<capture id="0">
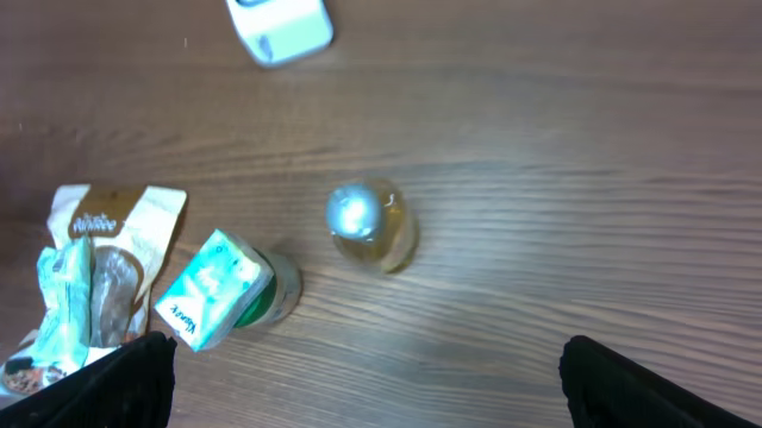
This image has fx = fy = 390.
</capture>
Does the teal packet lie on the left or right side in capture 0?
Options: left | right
left
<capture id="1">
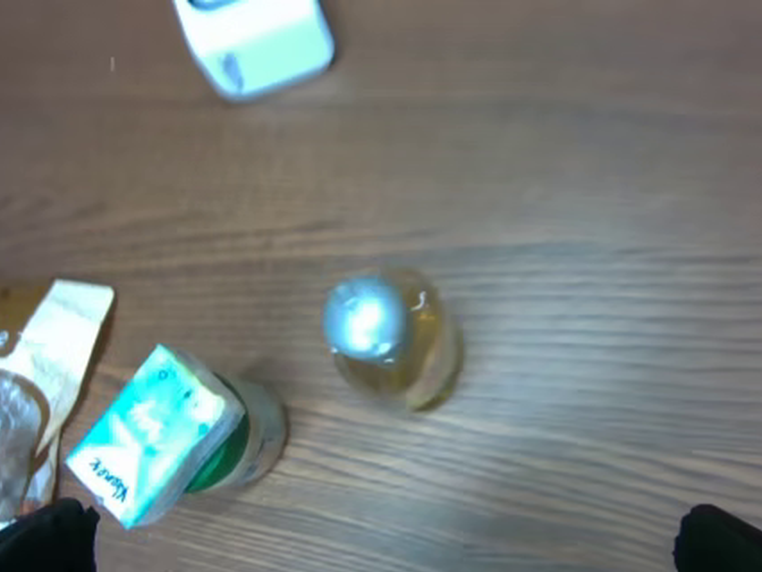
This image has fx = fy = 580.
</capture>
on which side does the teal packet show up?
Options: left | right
left
